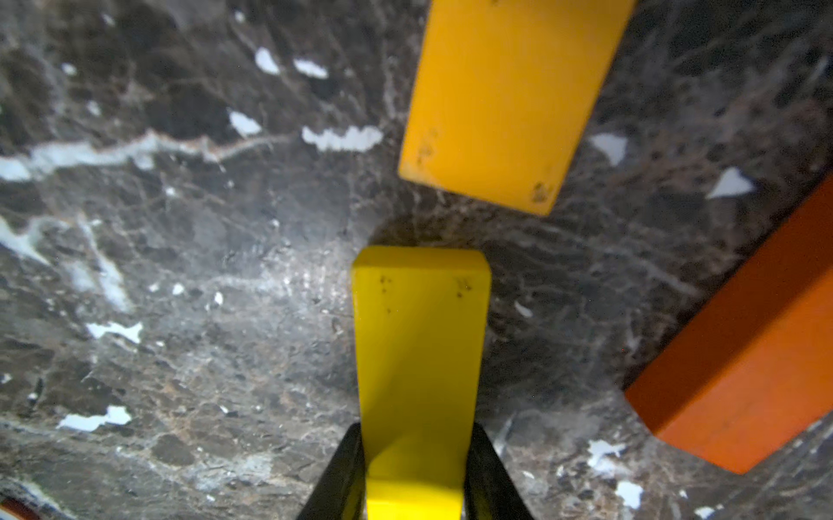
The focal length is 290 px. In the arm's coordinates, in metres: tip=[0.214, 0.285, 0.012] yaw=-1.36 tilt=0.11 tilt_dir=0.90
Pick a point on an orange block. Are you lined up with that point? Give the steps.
Orange block: at (736, 387)
Going straight down, the gripper lands at: (414, 433)
Gap right in the picture ≈ 0.074 m
Gap up in the picture ≈ 0.033 m
Picture right, in the arm's axes = (cos(yaw), sin(yaw)) = (cos(-1.36), sin(-1.36)) = (0.209, -0.978)
Picture up, in the arm's axes = (-sin(yaw), cos(yaw)) = (0.978, 0.209)
Move = gap right * picture right + gap up * picture up = 0.074 * (0.209, -0.978) + 0.033 * (0.978, 0.209) = (0.048, -0.065) m
New position = tip + move = (0.214, 0.285) + (0.048, -0.065) = (0.262, 0.220) m
Distance to move = sqrt(0.048^2 + (-0.065)^2) = 0.081 m
Lined up (within 0.02 m)? 0.081 >= 0.02, so no
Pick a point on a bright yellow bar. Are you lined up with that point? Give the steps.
Bright yellow bar: at (421, 291)
Going straight down, the gripper lands at: (414, 433)
Gap right in the picture ≈ 0.002 m
Gap up in the picture ≈ 0.054 m
Picture right, in the arm's axes = (cos(yaw), sin(yaw)) = (cos(-1.36), sin(-1.36)) = (0.209, -0.978)
Picture up, in the arm's axes = (-sin(yaw), cos(yaw)) = (0.978, 0.209)
Move = gap right * picture right + gap up * picture up = 0.002 * (0.209, -0.978) + 0.054 * (0.978, 0.209) = (0.053, 0.009) m
New position = tip + move = (0.214, 0.285) + (0.053, 0.009) = (0.267, 0.294) m
Distance to move = sqrt(0.053^2 + 0.009^2) = 0.054 m
Lined up (within 0.02 m)? 0.054 >= 0.02, so no
